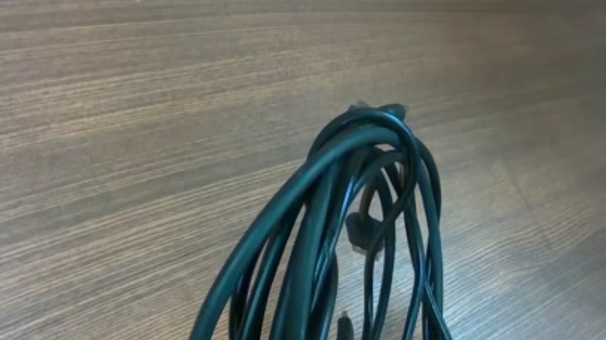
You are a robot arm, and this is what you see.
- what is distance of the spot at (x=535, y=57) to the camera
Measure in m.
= 0.548
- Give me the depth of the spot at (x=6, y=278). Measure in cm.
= 24.2
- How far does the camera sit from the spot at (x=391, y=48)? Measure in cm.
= 45.3
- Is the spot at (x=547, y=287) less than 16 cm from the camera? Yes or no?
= no
